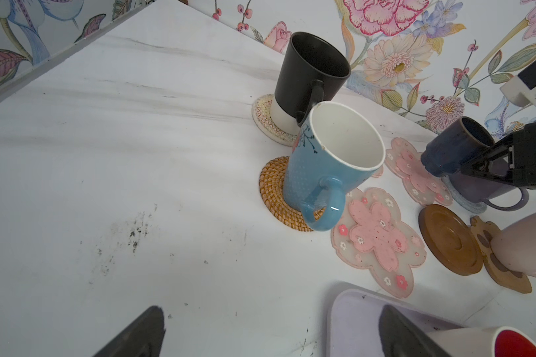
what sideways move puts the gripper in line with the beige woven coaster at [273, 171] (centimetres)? right by 0.6
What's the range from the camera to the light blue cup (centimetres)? 18.7
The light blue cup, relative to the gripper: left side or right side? right
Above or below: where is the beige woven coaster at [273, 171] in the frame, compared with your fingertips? above
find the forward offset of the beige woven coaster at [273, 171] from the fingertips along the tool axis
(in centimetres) 21.8
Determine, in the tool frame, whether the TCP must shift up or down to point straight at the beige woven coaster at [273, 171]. down
